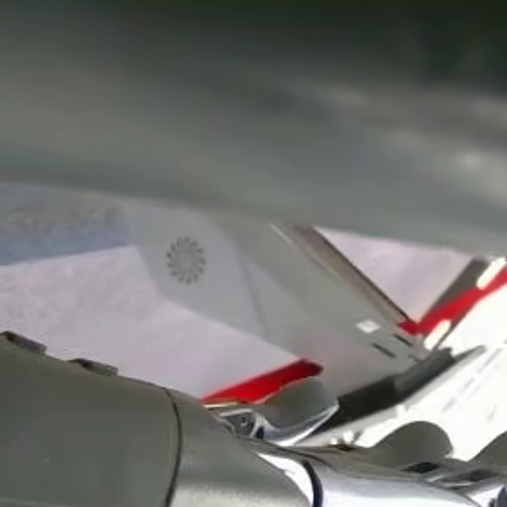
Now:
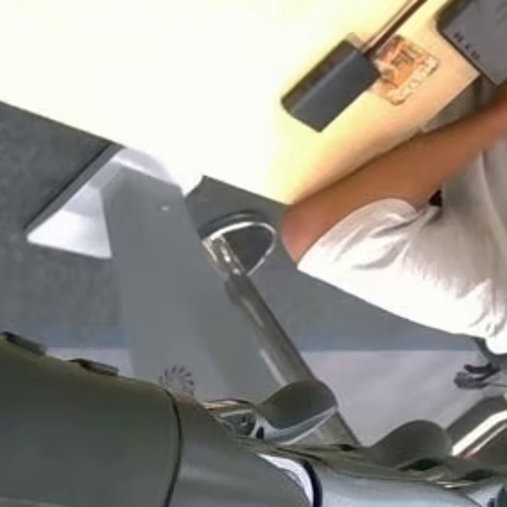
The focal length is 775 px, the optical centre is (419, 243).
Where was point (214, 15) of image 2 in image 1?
out of view
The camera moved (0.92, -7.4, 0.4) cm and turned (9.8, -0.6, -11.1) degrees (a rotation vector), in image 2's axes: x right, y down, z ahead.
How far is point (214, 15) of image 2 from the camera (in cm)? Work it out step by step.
Same point in image 1: out of view, so can't triangulate
Depth by eye ≈ 45.8 cm
